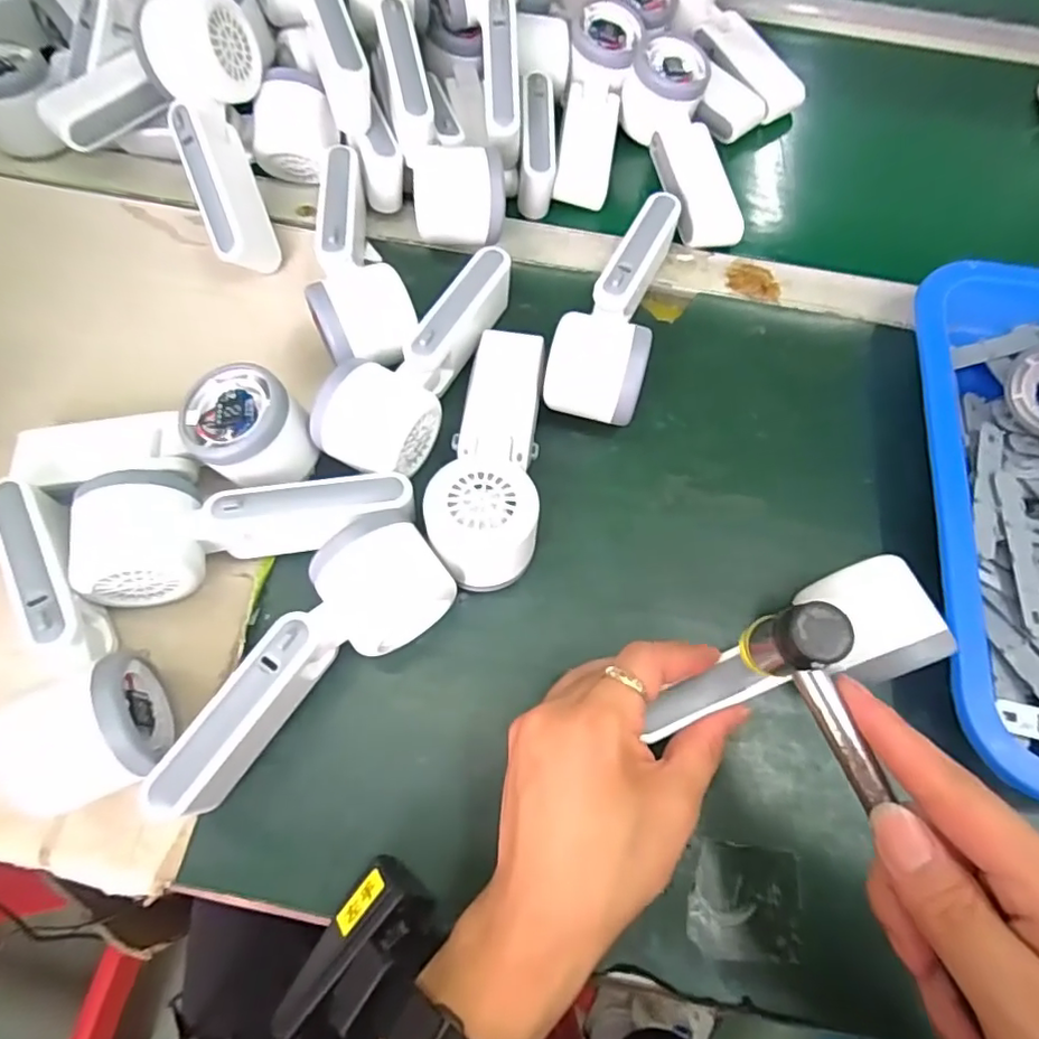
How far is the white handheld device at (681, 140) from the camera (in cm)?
45.7
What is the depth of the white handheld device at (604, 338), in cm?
38.8
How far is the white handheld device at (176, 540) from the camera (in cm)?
33.0
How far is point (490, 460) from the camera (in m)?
0.327
